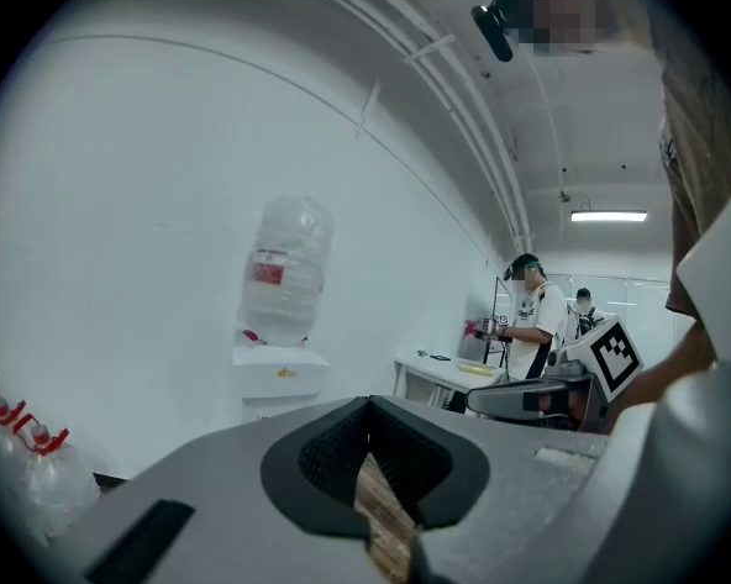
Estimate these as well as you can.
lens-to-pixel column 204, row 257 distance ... 56.5 centimetres.
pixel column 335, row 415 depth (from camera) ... 7.6 centimetres.
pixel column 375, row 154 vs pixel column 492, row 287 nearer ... Pixel column 375, row 154.
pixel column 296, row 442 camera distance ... 5.2 centimetres.
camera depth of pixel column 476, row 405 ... 16.4 centimetres.
